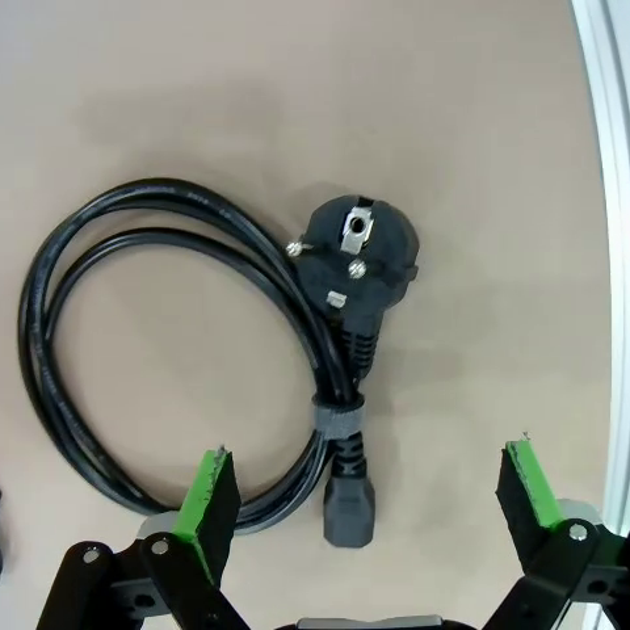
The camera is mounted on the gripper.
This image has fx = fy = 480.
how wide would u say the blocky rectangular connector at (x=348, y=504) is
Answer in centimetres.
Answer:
To grasp the blocky rectangular connector at (x=348, y=504), the gripper must open about 2.1 cm.
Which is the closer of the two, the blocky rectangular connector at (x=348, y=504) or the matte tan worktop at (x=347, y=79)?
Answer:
From the camera's viewpoint, the closer of the blocky rectangular connector at (x=348, y=504) and the matte tan worktop at (x=347, y=79) is the matte tan worktop.
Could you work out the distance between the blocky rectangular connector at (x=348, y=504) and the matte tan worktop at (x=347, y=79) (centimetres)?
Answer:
Measured point to point, the blocky rectangular connector at (x=348, y=504) and the matte tan worktop at (x=347, y=79) are 16.5 cm apart.
